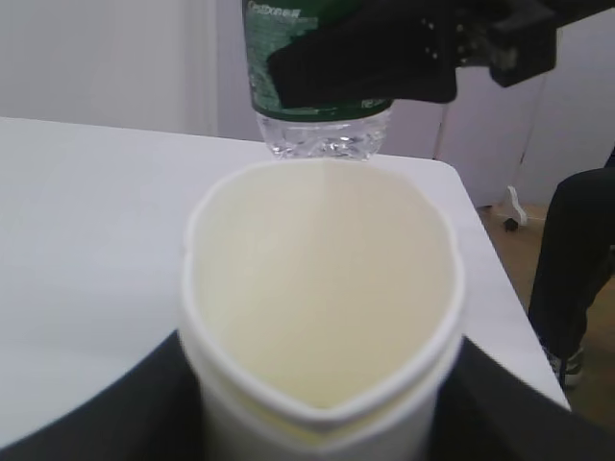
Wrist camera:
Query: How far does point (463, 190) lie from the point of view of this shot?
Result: 0.47 m
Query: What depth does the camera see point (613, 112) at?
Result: 1.81 m
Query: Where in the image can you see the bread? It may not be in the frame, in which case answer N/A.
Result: N/A
